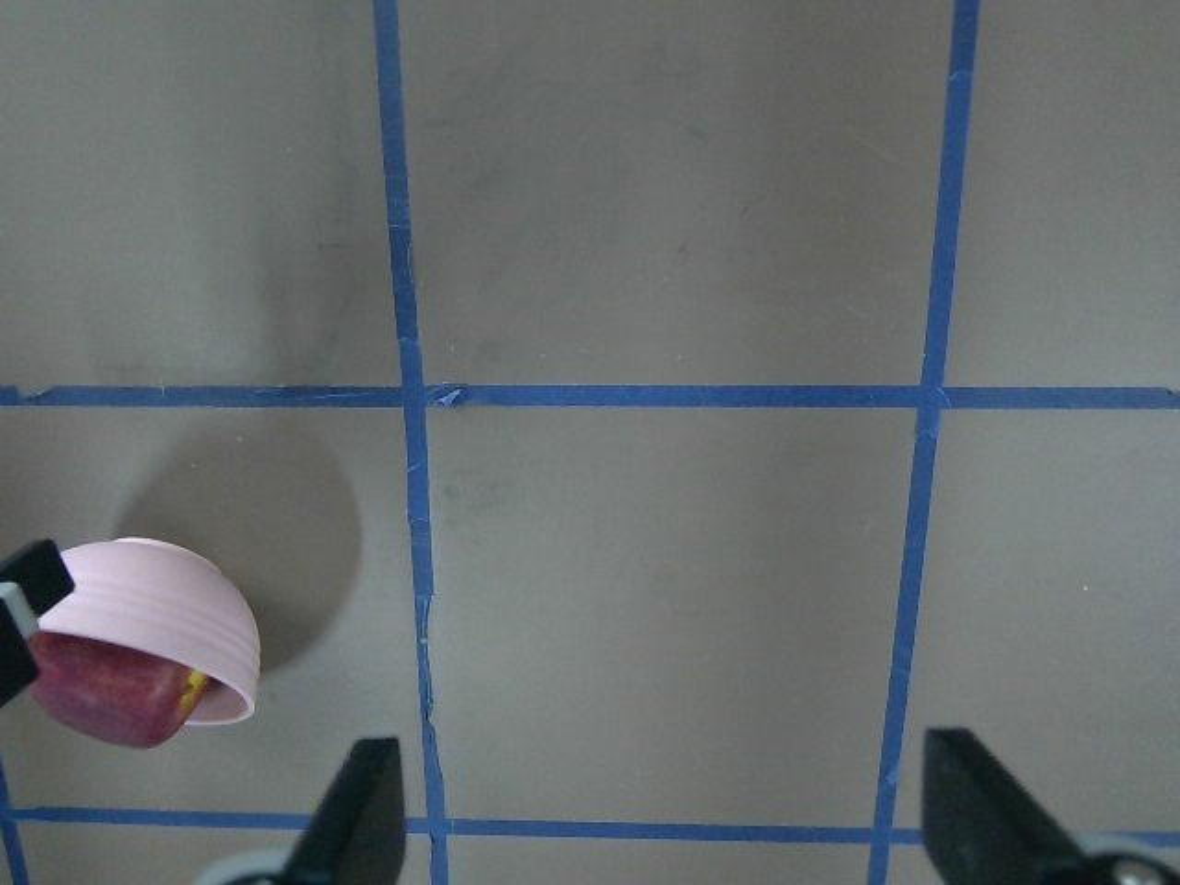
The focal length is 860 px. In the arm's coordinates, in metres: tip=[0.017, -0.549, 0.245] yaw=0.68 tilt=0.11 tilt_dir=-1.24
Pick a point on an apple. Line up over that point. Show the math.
Apple: at (120, 696)
Going straight down, the gripper lands at: (642, 459)
Offset right in the picture ~ -0.223 m
Offset up in the picture ~ -0.086 m
Picture right, in the arm's axes = (cos(yaw), sin(yaw)) = (cos(0.68), sin(0.68)) = (0.778, 0.629)
Picture up, in the arm's axes = (-sin(yaw), cos(yaw)) = (-0.629, 0.778)
Move = offset right * picture right + offset up * picture up = -0.223 * (0.778, 0.629) + (-0.086) * (-0.629, 0.778) = (-0.119, -0.207) m
Target = tip + move = (0.017, -0.549) + (-0.119, -0.207) = (-0.102, -0.756) m
Distance to move = sqrt((-0.119)**2 + (-0.207)**2) = 0.239 m
Already lined up (within 0.02 m)? 0.239 >= 0.02, so no
